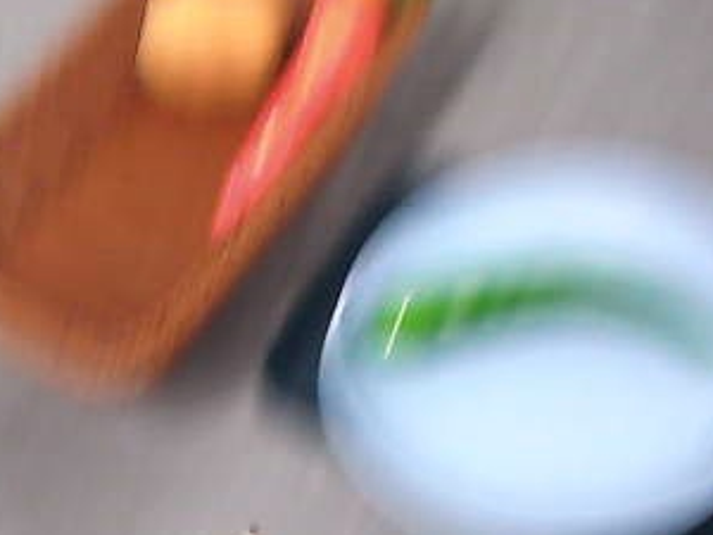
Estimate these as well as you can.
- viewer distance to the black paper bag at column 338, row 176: not visible
